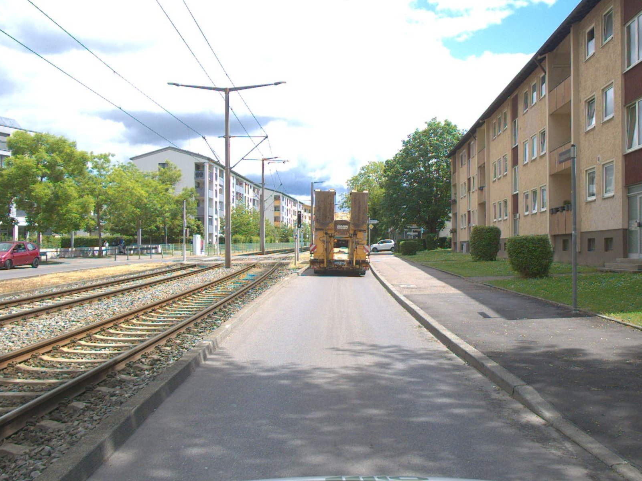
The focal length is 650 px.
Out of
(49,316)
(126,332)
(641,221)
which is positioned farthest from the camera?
(641,221)

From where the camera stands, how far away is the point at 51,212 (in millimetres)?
41688

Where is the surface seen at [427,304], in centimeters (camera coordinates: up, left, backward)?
(-134, -233, -1410)

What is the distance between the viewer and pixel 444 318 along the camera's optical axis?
1161 cm

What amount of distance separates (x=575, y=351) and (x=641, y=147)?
51.6ft

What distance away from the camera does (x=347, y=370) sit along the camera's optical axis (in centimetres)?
752

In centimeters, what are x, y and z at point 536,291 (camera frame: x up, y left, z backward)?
(-117, -521, -1551)

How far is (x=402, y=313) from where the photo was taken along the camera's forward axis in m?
13.5

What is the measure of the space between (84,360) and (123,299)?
865cm

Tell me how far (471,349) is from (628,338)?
223cm

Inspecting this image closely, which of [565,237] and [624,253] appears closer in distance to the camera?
[624,253]

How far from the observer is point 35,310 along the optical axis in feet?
51.3

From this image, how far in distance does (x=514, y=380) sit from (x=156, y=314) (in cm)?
945

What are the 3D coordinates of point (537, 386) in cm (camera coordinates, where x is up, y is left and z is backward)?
(-136, -211, -625)

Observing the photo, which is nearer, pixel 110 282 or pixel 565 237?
pixel 110 282

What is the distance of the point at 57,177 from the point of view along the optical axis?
42.8 m

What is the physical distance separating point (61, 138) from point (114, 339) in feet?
109

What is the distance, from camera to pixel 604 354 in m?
7.55

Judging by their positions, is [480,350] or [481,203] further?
[481,203]

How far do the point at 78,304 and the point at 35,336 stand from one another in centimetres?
566

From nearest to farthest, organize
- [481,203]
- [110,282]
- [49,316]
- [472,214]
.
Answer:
[49,316]
[110,282]
[481,203]
[472,214]

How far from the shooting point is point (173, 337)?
10.4 metres

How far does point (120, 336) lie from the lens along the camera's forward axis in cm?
1129
